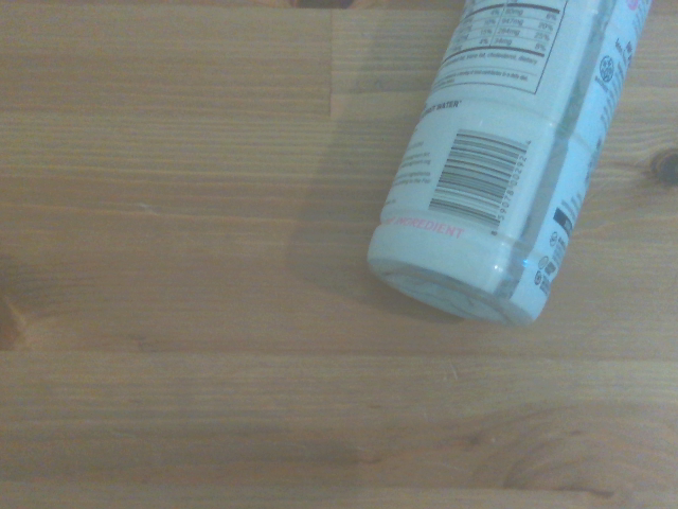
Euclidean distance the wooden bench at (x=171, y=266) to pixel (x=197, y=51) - 3.1 in
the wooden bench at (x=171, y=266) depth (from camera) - 8.7 in
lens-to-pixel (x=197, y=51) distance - 9.1 in
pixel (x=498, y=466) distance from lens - 8.3 in
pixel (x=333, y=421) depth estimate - 8.4 in
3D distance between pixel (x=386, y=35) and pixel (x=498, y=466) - 6.1 in
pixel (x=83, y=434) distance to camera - 8.4 in
